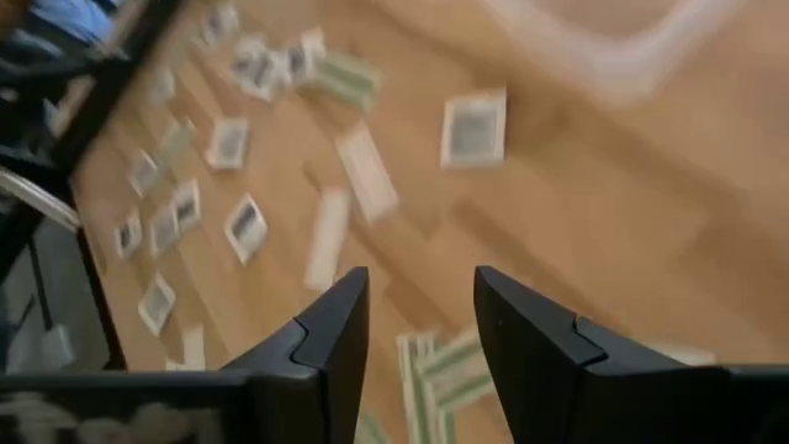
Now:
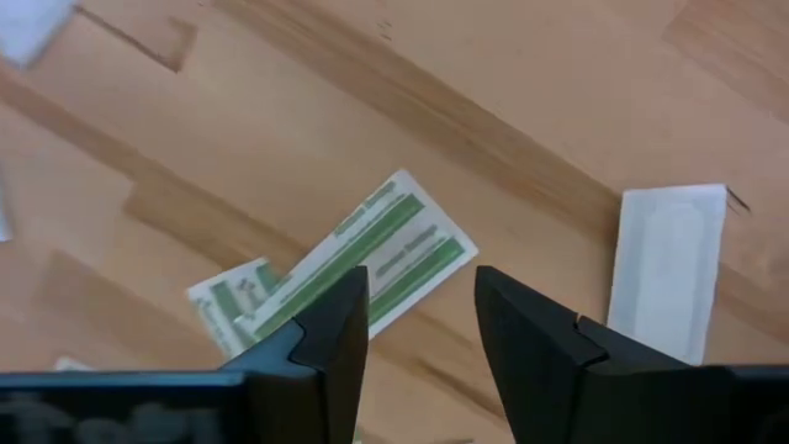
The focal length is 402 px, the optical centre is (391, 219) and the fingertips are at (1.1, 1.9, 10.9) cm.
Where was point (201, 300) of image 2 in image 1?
[401, 346]
